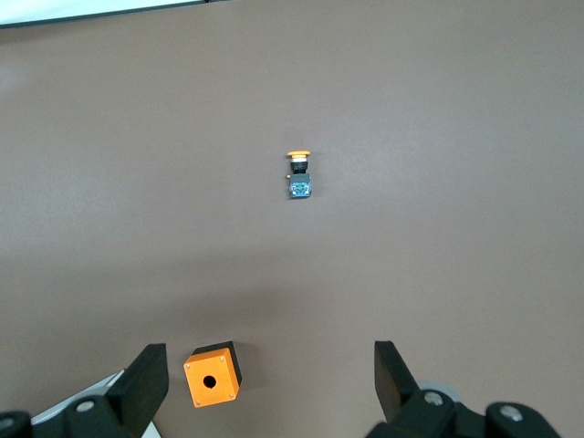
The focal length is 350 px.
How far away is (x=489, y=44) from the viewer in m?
0.59

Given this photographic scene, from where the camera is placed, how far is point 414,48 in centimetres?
60.0

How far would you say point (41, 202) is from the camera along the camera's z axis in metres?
0.64

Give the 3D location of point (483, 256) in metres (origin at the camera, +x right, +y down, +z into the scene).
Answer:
(0.330, 0.064, 0.614)

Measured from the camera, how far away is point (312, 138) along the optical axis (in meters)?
0.62

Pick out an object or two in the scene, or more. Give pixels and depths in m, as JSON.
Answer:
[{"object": "orange box", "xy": [212, 374], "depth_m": 0.575}]

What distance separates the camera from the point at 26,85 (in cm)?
63.1

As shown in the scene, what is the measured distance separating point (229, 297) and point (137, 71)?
0.43 meters

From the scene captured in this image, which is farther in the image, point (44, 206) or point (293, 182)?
point (44, 206)

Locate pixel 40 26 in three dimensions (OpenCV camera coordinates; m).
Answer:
(-0.453, -0.346, 0.626)

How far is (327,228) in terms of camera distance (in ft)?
2.04

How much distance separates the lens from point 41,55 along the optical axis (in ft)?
2.06

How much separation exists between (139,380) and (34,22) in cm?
76.6

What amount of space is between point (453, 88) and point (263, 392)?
2.087 feet

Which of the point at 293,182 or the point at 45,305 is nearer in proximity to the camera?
the point at 293,182

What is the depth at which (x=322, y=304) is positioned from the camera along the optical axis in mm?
630

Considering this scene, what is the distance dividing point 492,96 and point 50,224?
2.677 feet
